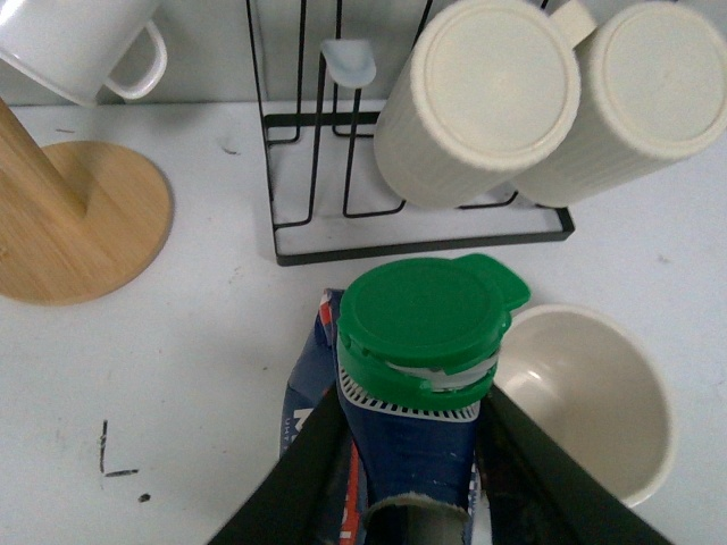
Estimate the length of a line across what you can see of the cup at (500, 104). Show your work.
Physical span ≈ 7.2 cm
Edges: (409, 59), (565, 136)
Apparent span = sqrt((565 - 409)^2 + (136 - 59)^2) = 174 px
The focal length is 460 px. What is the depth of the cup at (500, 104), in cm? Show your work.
Distance from the camera = focal length * physical span / apparent span = 460 * 7.2 / 174 = 19.0 cm
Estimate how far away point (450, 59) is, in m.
0.183
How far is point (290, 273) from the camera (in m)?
0.308
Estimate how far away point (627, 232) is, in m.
0.357
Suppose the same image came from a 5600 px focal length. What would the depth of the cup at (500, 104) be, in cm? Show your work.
Distance from the camera = focal length * physical span / apparent span = 5600 * 7.2 / 174 = 231.7 cm
